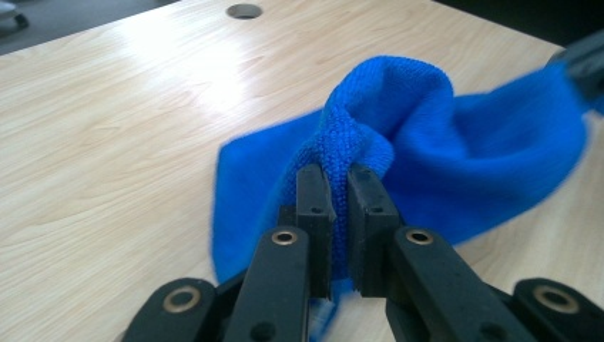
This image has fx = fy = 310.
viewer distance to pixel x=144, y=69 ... 33 cm
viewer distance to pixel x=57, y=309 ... 17 cm
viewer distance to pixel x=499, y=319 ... 5 cm
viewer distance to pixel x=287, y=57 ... 36 cm
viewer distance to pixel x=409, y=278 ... 6 cm
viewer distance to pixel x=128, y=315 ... 18 cm
